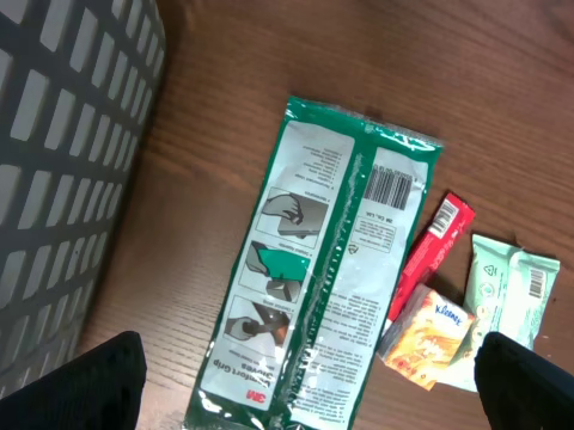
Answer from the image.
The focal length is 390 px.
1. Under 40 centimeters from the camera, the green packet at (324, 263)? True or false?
True
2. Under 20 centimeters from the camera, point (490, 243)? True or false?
False
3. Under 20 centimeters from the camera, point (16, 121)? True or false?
True
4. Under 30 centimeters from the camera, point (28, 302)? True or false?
True
